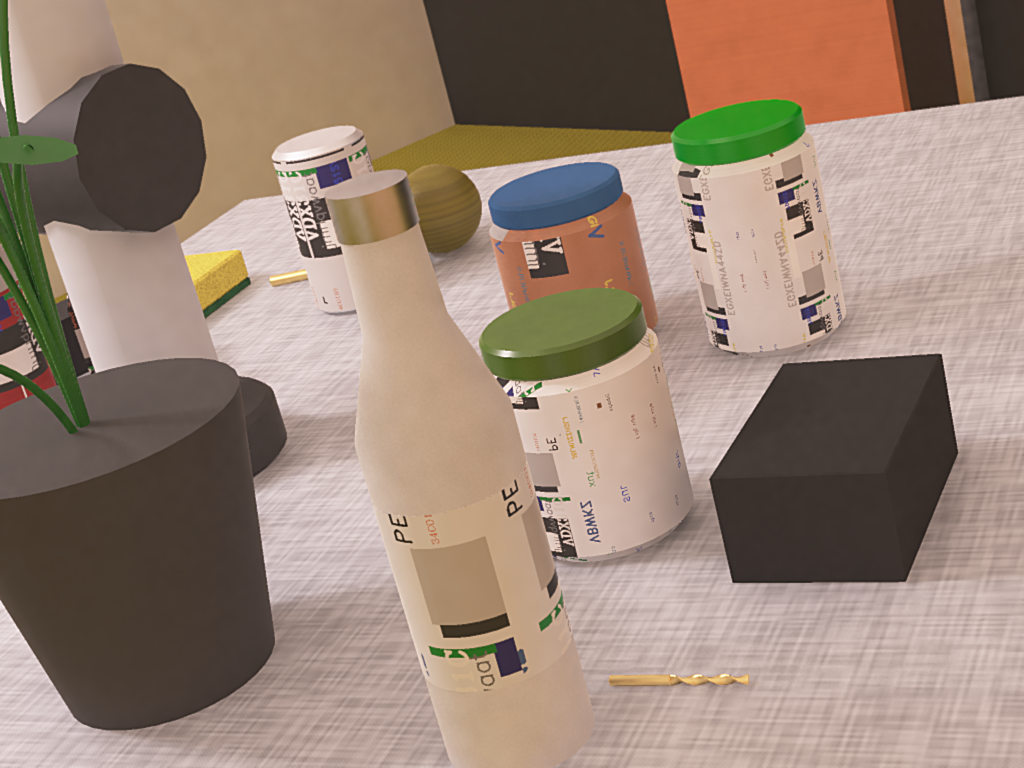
Of the jar seen at [568, 235] and the spot at [562, 738], the more remote from the camera is the jar seen at [568, 235].
The ball seen at [445, 206] sits 51.6 inches from the camera.
Between the spot at [410, 176] and the spot at [513, 236], the one lying at greater depth is the spot at [410, 176].
